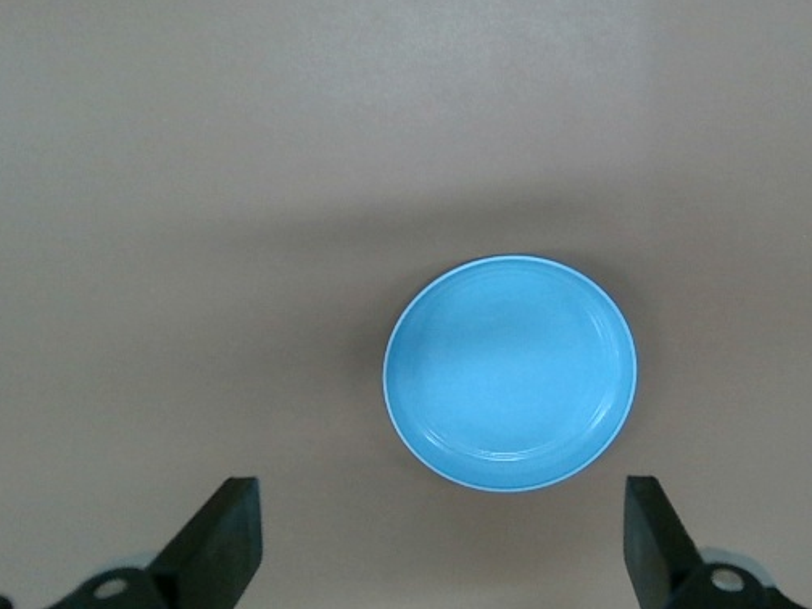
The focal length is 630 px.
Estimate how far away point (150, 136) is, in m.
0.46
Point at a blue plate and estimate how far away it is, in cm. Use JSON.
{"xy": [513, 353], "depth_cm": 50.5}
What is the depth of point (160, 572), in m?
0.11
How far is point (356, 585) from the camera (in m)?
0.55
